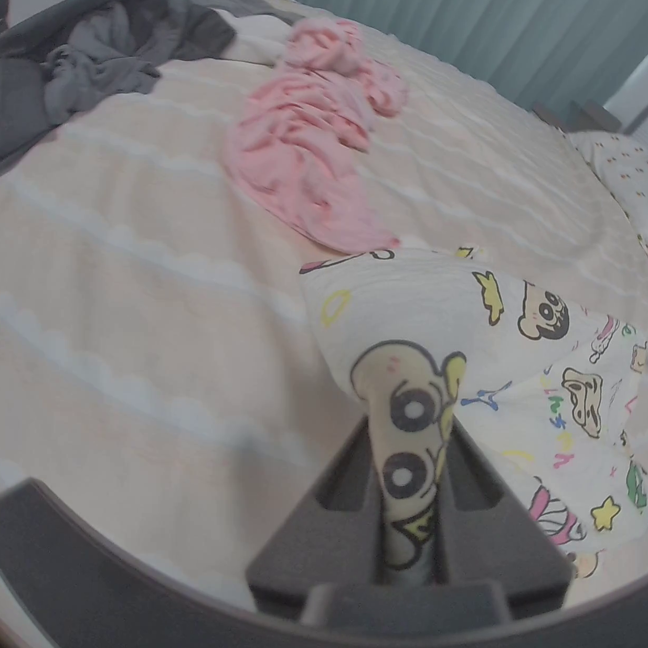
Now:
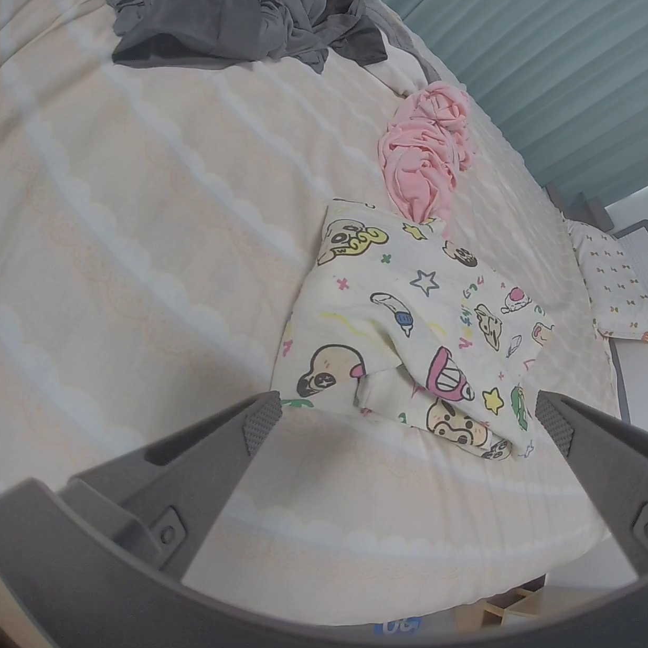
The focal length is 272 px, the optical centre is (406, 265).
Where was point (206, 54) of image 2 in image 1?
[3, 158]
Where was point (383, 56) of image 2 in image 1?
[231, 33]
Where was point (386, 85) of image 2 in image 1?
[253, 63]
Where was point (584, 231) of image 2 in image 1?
[591, 139]
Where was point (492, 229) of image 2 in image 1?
[458, 174]
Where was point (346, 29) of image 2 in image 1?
[179, 30]
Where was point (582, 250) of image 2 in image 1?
[596, 161]
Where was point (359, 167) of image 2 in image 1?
[182, 180]
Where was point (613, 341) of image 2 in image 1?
out of view
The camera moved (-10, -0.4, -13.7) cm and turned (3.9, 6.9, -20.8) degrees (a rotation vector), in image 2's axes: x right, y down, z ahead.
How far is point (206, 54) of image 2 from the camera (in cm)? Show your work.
Same point in image 1: (3, 158)
Lens distortion: too large to triangulate
Estimated depth ≈ 17.3 cm
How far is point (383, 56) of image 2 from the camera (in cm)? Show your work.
Same point in image 1: (231, 33)
Lens distortion: too large to triangulate
Estimated depth ≈ 39.4 cm
